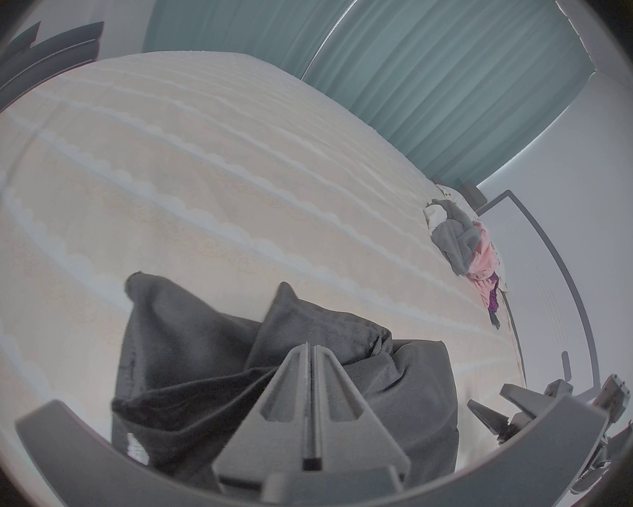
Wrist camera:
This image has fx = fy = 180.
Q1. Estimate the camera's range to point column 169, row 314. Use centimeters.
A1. The depth is 7.5 cm.

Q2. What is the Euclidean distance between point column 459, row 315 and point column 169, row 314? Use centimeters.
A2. Somewhere around 43.4 cm.

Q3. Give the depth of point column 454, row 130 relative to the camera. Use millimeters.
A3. Around 1078 mm.

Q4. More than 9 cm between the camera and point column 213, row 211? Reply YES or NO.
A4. YES.

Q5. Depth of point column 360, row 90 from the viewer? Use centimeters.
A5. The camera is 103.2 cm from point column 360, row 90.

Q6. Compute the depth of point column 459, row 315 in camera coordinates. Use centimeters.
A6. 30.2 cm, roughly.

